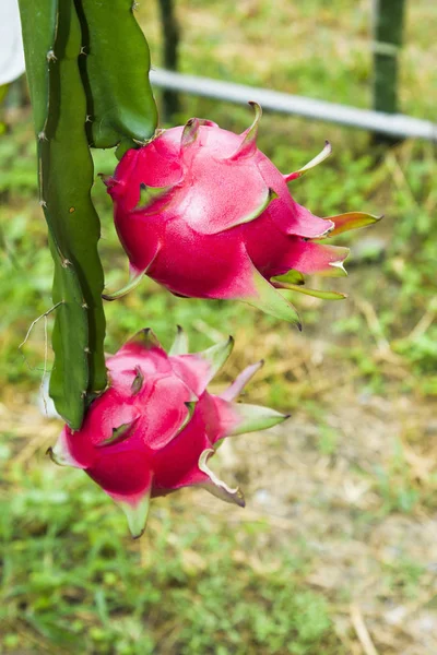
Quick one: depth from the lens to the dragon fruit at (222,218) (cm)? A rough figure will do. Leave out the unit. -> 71
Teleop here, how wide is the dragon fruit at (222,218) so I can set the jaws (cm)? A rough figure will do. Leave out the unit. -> 11
